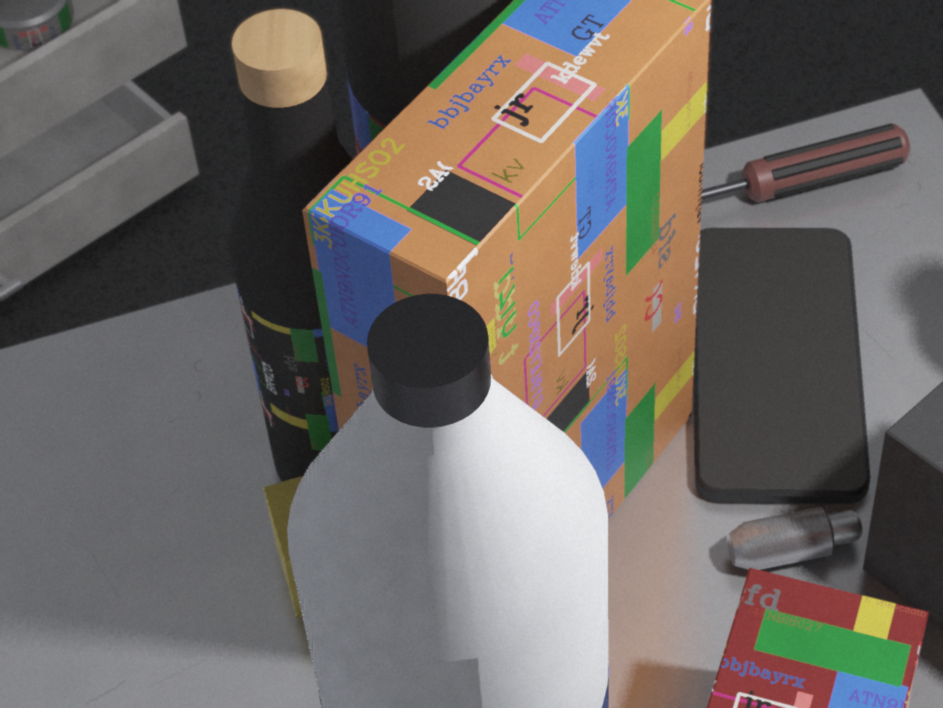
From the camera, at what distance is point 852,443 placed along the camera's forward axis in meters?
0.87

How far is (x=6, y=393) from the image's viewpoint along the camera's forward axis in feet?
3.01

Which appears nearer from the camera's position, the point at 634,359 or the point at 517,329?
the point at 517,329

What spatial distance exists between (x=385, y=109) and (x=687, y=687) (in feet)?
0.81

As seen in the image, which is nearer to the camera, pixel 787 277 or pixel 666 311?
pixel 666 311

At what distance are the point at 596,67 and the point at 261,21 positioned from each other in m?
0.12

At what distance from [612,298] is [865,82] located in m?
1.47

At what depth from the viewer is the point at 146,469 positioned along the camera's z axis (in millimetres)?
887

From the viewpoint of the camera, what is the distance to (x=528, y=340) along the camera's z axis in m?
0.71

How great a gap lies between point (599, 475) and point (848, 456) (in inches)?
4.32

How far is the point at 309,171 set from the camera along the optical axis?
29.06 inches

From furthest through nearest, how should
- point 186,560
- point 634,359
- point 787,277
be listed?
point 787,277
point 186,560
point 634,359

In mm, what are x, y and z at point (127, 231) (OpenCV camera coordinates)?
(-339, -120, 2085)

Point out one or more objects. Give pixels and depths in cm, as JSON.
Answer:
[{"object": "box", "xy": [541, 219], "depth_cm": 67.5}, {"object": "plug", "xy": [791, 537], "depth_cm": 82.8}]

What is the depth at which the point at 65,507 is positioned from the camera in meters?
0.88

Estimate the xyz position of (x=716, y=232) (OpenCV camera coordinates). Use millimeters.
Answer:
(109, -54, 943)

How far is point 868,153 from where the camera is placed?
95.7 centimetres

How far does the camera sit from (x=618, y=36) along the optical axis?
27.57 inches
